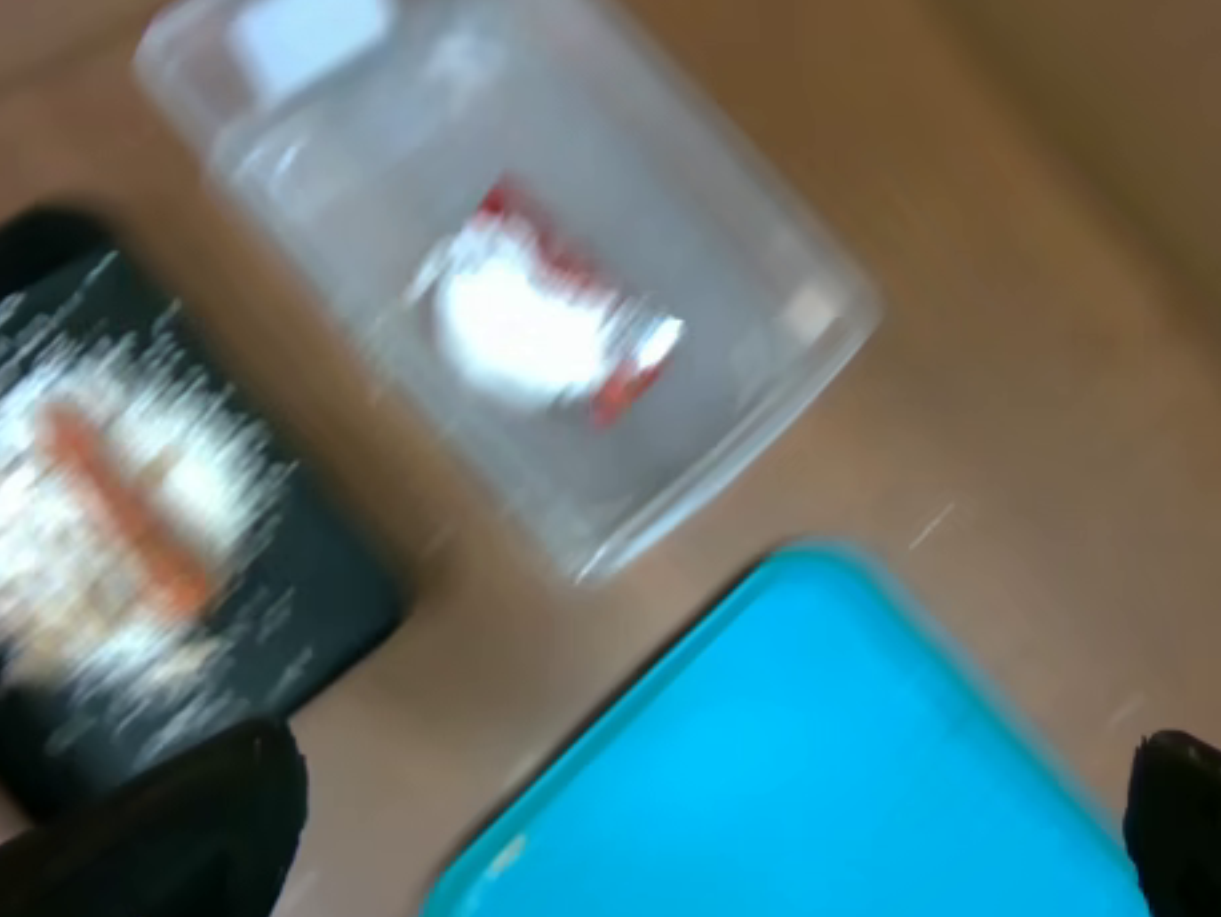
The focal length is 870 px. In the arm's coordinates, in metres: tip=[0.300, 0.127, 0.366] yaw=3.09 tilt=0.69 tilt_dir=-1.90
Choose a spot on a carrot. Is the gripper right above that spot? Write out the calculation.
Carrot: at (179, 585)
Going straight down, the gripper lands at: (556, 657)
Gap right in the image ~ -0.181 m
Gap up in the image ~ 0.033 m
Image right, in the arm's axes = (cos(yaw), sin(yaw)) = (cos(3.09), sin(3.09)) = (-0.999, 0.052)
Image up, in the arm's axes = (-sin(yaw), cos(yaw)) = (-0.052, -0.999)
Move = gap right * image right + gap up * image up = -0.181 * (-0.999, 0.052) + 0.033 * (-0.052, -0.999) = (0.179, -0.042) m
New position = tip + move = (0.300, 0.127) + (0.179, -0.042) = (0.479, 0.085) m
Distance to move = sqrt(0.179**2 + (-0.042)**2) = 0.184 m
Lined up (within 0.02 m)? 0.184 >= 0.02, so no
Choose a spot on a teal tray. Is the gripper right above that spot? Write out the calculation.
Teal tray: at (803, 790)
Going straight down, the gripper lands at: (556, 657)
Gap right in the image ~ 0.135 m
Gap up in the image ~ -0.069 m
Image right, in the arm's axes = (cos(yaw), sin(yaw)) = (cos(3.09), sin(3.09)) = (-0.999, 0.052)
Image up, in the arm's axes = (-sin(yaw), cos(yaw)) = (-0.052, -0.999)
Move = gap right * image right + gap up * image up = 0.135 * (-0.999, 0.052) + (-0.069) * (-0.052, -0.999) = (-0.131, 0.076) m
New position = tip + move = (0.300, 0.127) + (-0.131, 0.076) = (0.169, 0.203) m
Distance to move = sqrt((-0.131)**2 + 0.076**2) = 0.151 m
Lined up (within 0.02 m)? 0.151 >= 0.02, so no
